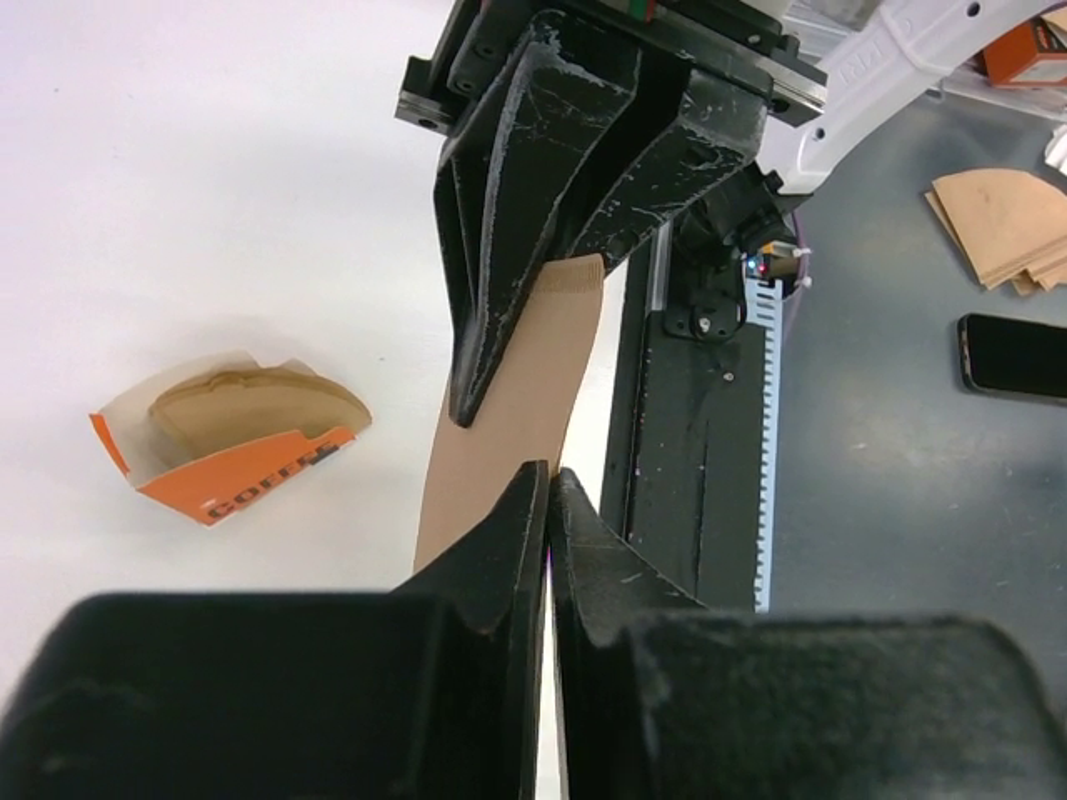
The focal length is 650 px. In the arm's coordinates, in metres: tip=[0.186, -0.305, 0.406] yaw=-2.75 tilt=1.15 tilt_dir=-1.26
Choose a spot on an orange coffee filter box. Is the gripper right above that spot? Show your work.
Orange coffee filter box: at (205, 437)
Going straight down, the gripper lands at: (471, 557)
Error right in the picture ≈ -0.180 m
Error up in the picture ≈ 0.071 m
Picture right, in the arm's axes = (cos(yaw), sin(yaw)) = (cos(-2.75), sin(-2.75)) = (-0.924, -0.382)
Picture up, in the arm's axes = (-sin(yaw), cos(yaw)) = (0.382, -0.924)
Move = error right × picture right + error up × picture up = -0.180 × (-0.924, -0.382) + 0.071 × (0.382, -0.924) = (0.193, 0.003) m
Goal = tip + move = (0.186, -0.305) + (0.193, 0.003) = (0.379, -0.302) m
Length of the move = √(0.193² + 0.003²) = 0.193 m
Lined up (within 0.02 m)? 0.193 ≥ 0.02, so no
